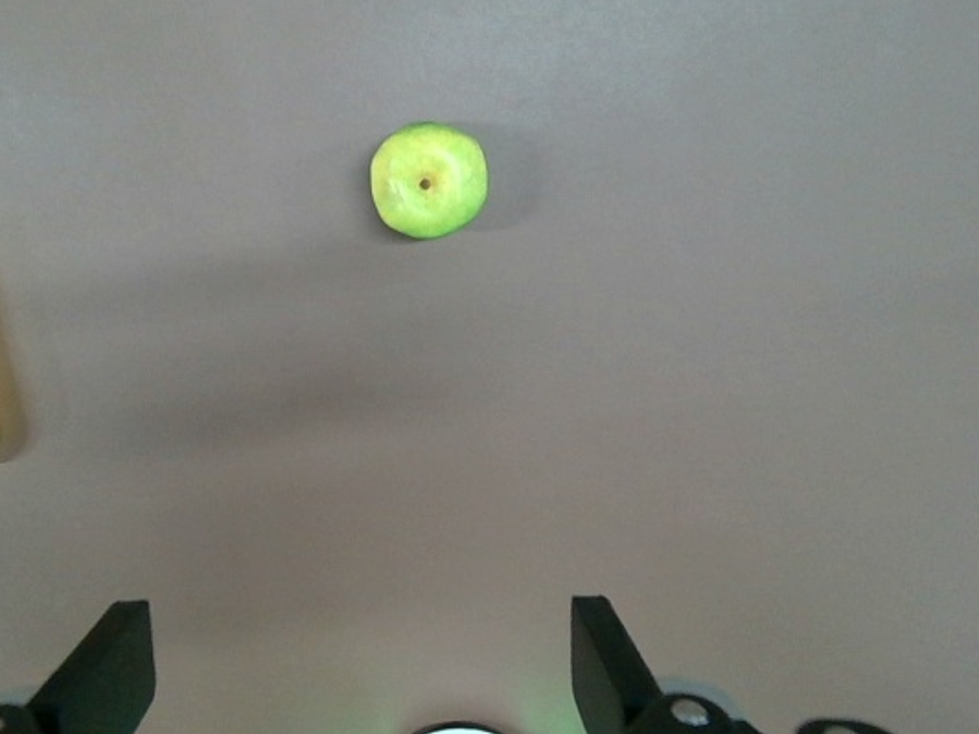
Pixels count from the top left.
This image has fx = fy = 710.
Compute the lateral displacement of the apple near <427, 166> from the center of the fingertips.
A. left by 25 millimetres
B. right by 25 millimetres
B. right by 25 millimetres
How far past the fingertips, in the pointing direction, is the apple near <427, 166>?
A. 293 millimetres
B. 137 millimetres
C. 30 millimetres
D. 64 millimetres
A. 293 millimetres
